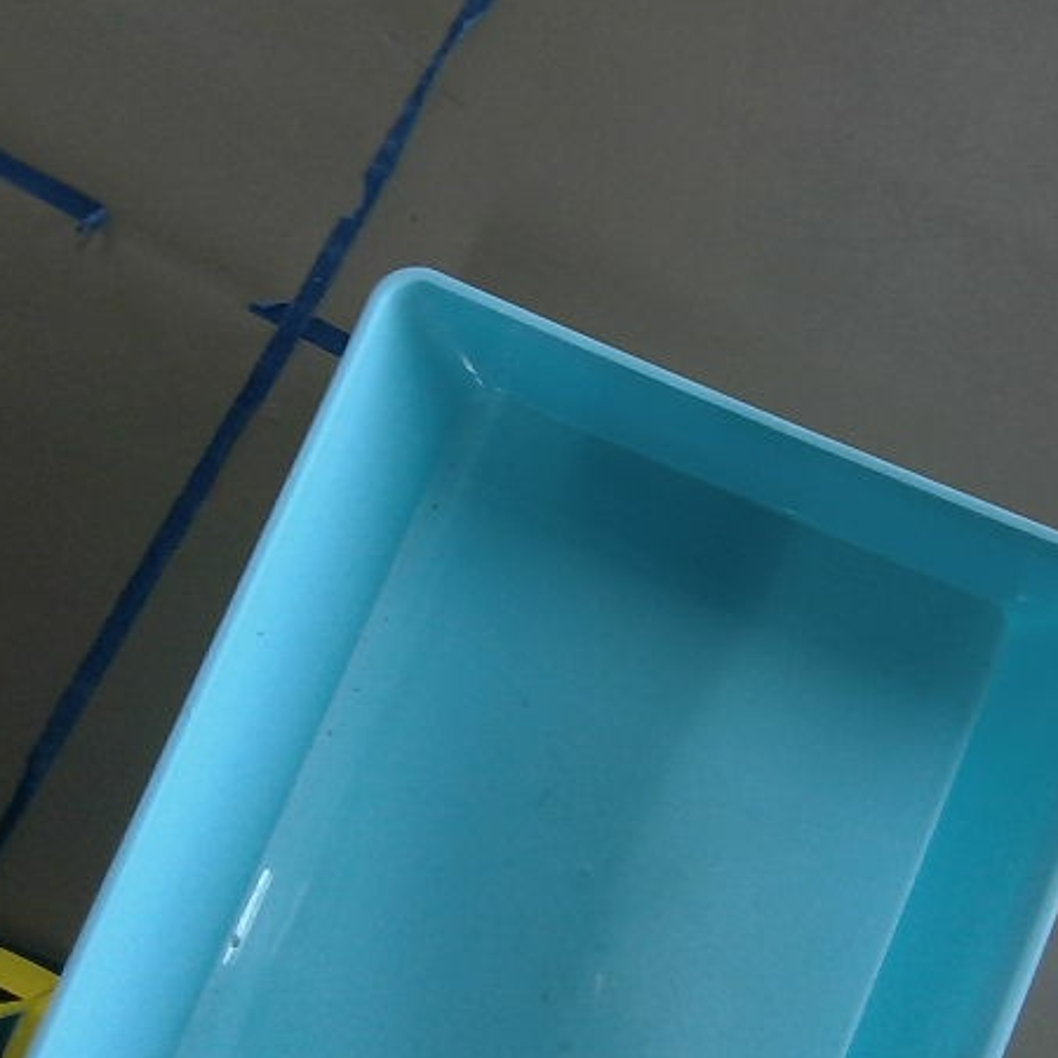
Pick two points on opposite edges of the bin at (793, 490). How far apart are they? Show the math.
Physical span ≈ 24.8 cm
Edges: (198, 676), (1017, 1015)
Span in pixels = √((1017 − 198)² + (1015 − 676)²) = 886 px
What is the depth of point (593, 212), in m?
0.432
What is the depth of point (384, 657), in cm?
41.3
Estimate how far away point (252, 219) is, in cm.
43.6
